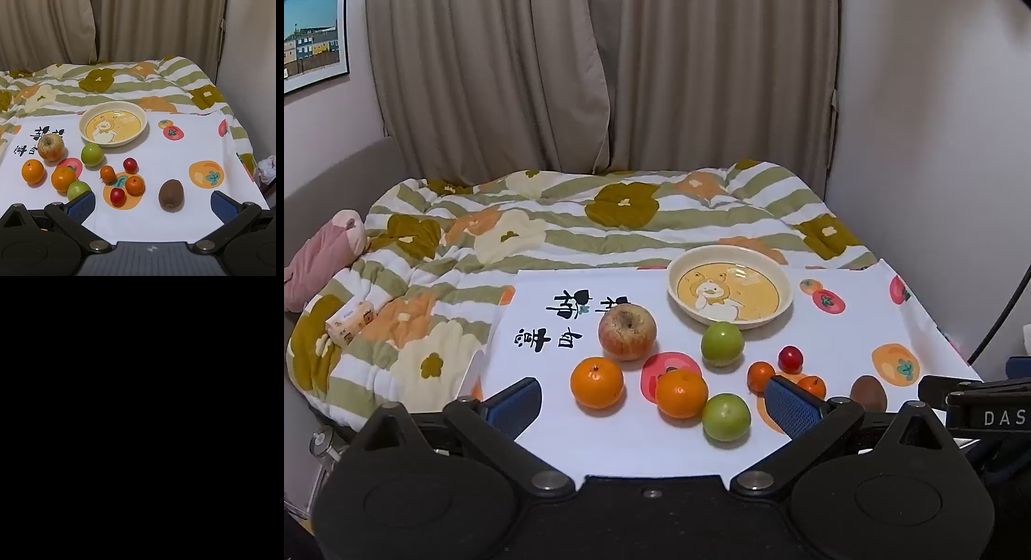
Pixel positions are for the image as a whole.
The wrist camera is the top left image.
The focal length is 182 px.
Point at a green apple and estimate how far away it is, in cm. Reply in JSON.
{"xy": [92, 154], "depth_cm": 39.4}
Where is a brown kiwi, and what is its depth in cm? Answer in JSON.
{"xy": [171, 196], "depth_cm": 33.6}
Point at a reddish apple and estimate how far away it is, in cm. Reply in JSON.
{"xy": [51, 147], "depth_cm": 39.0}
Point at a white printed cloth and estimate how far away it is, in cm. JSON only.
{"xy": [173, 160], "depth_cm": 44.3}
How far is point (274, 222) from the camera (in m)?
0.062
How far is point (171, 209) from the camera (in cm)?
35.1
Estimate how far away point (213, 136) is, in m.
0.506
